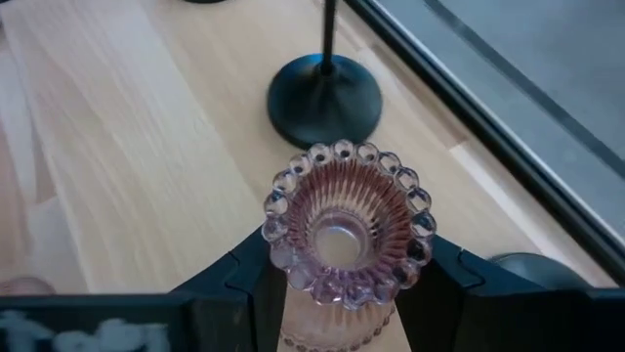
From the current fingertip position, the black stem holder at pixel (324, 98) is reached by moving 0.1 inches to the left, 1.3 inches up and 3.1 inches forward.
